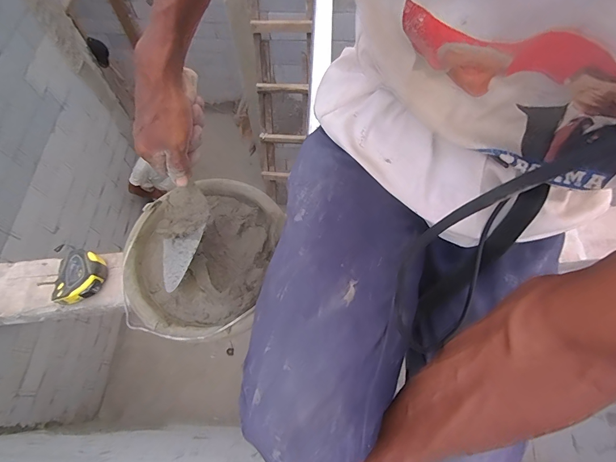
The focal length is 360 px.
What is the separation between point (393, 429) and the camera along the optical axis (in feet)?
1.026

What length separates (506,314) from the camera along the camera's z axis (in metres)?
0.262

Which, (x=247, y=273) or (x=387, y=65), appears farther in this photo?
(x=247, y=273)

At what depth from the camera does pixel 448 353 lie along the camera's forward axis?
0.299 m

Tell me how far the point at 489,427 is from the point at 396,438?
83 mm

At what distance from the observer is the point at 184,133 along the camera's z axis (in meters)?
0.408

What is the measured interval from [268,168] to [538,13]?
277.5cm

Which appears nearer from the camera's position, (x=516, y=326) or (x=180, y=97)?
(x=516, y=326)

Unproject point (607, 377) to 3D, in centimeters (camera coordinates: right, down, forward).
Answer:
(18.4, 9.0, 21.8)

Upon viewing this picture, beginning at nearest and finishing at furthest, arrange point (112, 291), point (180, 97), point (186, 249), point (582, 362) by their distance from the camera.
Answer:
point (582, 362)
point (180, 97)
point (186, 249)
point (112, 291)

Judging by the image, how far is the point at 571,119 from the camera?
277 millimetres

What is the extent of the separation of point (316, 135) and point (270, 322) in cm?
23.9

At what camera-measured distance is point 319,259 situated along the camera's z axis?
33.3 centimetres

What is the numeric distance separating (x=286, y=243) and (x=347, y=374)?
0.459 feet

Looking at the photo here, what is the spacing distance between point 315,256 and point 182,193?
10.10 inches

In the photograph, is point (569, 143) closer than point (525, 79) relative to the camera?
No

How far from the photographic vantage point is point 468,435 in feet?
0.878

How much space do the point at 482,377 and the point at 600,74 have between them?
215 millimetres

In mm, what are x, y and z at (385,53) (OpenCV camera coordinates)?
(69, -157, 315)

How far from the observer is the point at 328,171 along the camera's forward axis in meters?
0.397

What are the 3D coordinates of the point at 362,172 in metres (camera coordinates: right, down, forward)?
(0.060, -0.064, 0.389)

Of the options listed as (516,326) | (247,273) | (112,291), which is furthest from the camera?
(112,291)

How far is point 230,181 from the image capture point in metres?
0.585
